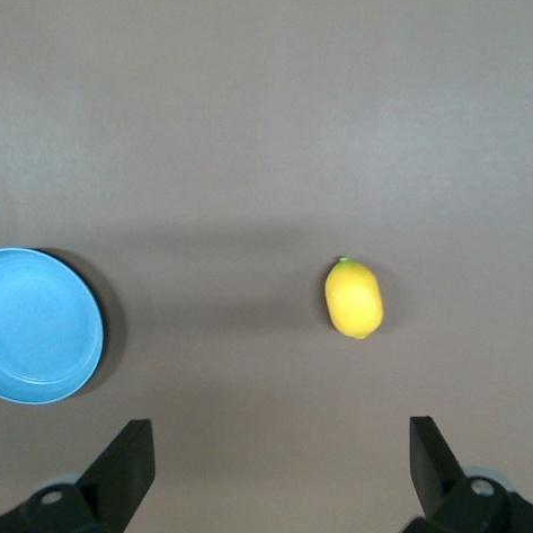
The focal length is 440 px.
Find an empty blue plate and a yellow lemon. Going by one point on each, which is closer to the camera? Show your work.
Empty blue plate: at (25, 326), depth ≈ 53.7 cm
Yellow lemon: at (354, 299), depth ≈ 45.7 cm
Compare the depths: 45.7 < 53.7
Answer: yellow lemon
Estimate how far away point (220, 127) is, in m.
0.494
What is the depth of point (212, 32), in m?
0.477
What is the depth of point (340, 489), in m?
0.562
